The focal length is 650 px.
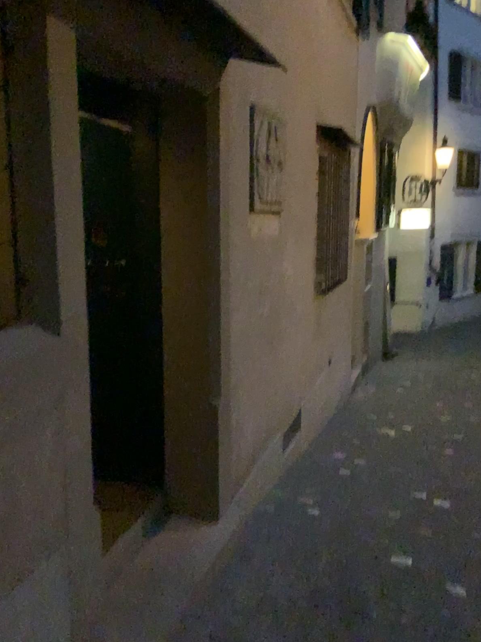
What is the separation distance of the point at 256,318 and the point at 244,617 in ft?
5.79

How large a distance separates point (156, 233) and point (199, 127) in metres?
0.55

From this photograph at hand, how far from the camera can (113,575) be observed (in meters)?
2.90

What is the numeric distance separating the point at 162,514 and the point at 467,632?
58.8 inches

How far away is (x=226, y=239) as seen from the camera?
329 cm

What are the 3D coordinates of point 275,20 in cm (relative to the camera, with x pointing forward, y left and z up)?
(410, -22, 191)

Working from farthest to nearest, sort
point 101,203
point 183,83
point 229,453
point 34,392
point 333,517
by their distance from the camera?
point 333,517 > point 229,453 > point 101,203 > point 183,83 > point 34,392

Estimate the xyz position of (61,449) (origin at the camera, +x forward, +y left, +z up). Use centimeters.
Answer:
(187, 52, -37)

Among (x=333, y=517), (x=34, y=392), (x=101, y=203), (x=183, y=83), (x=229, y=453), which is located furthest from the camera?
(x=333, y=517)

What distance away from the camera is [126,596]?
2.76m

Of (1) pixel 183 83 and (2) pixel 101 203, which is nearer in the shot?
(1) pixel 183 83

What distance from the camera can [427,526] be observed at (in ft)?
13.3

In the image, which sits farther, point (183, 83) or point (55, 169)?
point (183, 83)

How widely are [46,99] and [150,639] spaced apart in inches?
77.5

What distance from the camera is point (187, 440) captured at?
331 cm

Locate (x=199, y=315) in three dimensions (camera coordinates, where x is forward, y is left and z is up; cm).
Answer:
(324, 21, 3)

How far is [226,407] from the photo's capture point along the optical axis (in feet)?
11.1

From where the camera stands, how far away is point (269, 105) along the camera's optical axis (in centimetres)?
393

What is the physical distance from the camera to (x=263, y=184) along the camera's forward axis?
389 centimetres

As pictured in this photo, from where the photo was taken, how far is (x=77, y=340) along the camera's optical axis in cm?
187

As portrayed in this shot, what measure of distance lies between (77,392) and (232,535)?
1807 millimetres

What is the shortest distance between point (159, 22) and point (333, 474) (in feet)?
11.9

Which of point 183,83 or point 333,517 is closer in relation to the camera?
point 183,83
